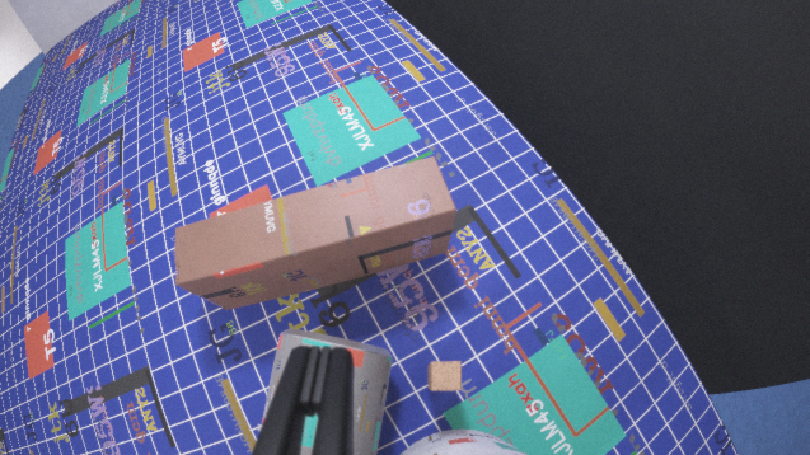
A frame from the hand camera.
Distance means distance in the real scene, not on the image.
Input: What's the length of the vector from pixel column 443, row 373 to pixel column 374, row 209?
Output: 0.105 m
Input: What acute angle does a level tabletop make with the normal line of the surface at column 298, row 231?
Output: 90°
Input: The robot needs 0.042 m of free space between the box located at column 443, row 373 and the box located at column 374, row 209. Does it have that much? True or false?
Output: true
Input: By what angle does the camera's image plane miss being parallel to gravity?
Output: 66°
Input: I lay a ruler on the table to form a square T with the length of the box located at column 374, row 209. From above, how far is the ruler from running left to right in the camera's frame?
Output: 77°
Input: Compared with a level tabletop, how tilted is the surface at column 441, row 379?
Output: 0°
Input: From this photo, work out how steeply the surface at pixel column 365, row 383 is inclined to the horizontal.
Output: 46°
